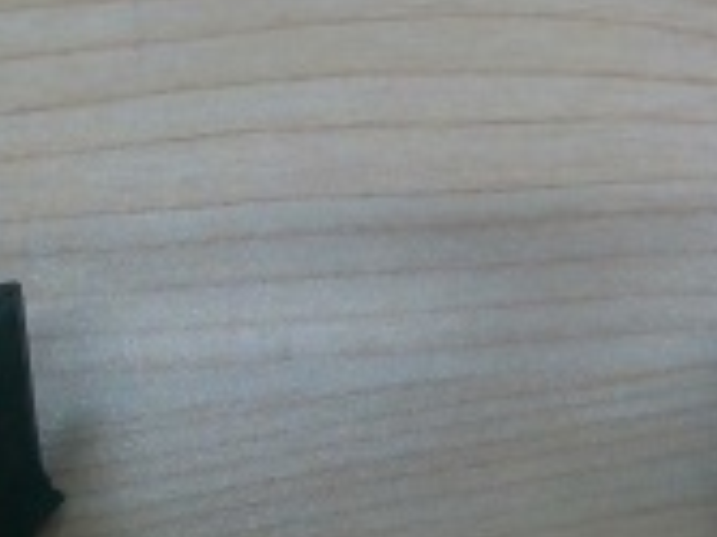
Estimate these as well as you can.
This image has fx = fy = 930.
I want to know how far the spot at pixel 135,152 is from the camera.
11.5 centimetres.
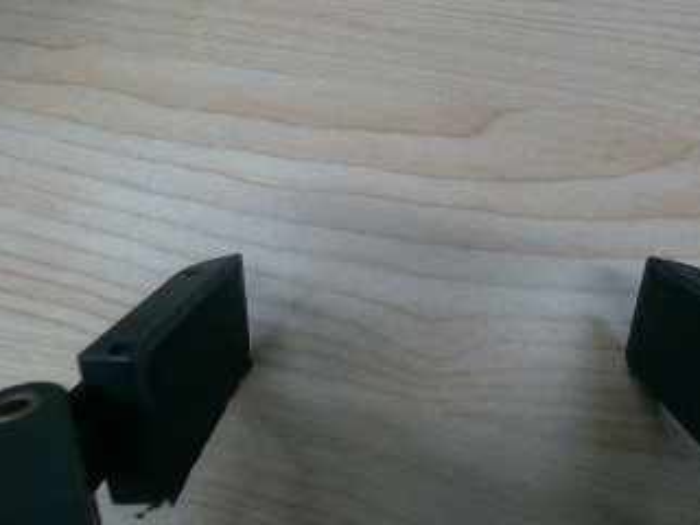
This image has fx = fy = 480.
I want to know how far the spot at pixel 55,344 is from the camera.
10.8 centimetres.
